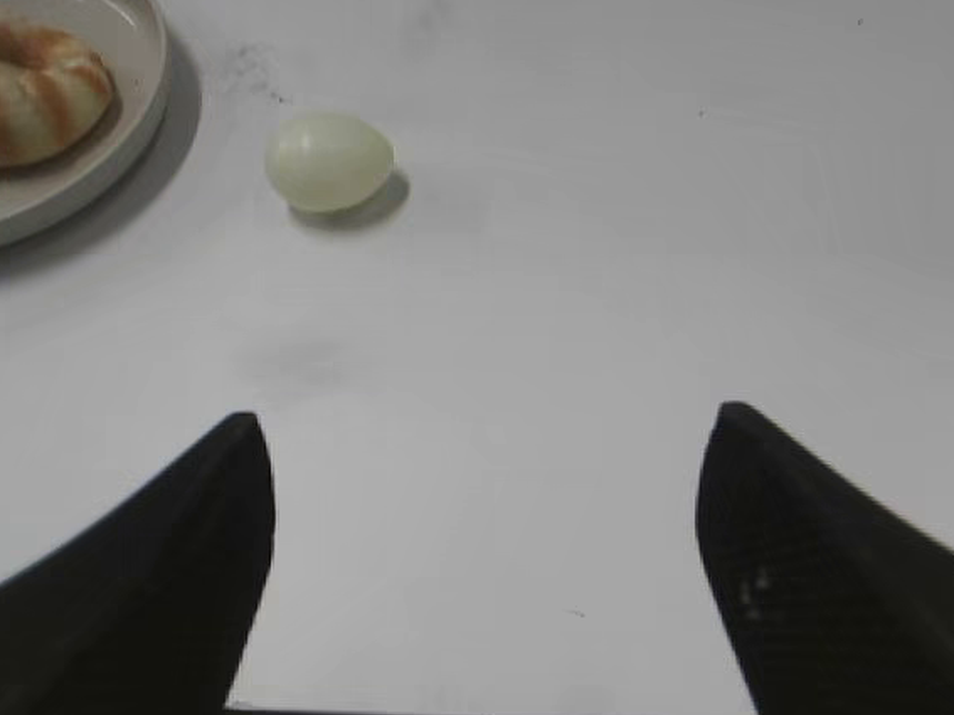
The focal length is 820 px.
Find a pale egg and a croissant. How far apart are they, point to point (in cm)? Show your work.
Pale egg: pixel (330, 158), depth ≈ 37.8 cm
Croissant: pixel (24, 93), depth ≈ 39.5 cm
Gap in the image plane ≈ 15.2 cm
Depth gap = 39.5 − 37.8 = 1.7 cm
Distance = √(gap in the image plane² + depth gap²) = √(15.2² + 1.7²) = 15.3 cm
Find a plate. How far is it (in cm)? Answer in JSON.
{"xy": [133, 49], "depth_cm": 46.2}
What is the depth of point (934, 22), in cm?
48.9
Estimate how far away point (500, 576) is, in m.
0.32
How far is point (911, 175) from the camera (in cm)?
42.9
